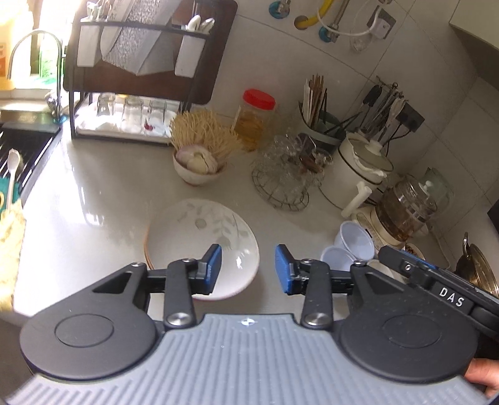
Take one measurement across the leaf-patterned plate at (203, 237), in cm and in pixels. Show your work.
Actual size: about 18.7 cm
Edges: (157, 213), (251, 282)
Size in the image = sqrt((251 - 157)^2 + (282 - 213)^2) = 117 px
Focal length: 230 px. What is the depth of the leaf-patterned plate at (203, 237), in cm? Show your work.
Distance = focal length * actual size / size in the image = 230 * 18.7 / 117 = 36.8 cm
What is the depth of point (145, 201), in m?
0.425
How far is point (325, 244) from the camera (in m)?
0.540
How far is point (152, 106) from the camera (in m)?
0.517
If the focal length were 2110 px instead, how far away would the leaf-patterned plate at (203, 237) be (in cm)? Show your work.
Distance = focal length * actual size / size in the image = 2110 * 18.7 / 117 = 337.2 cm
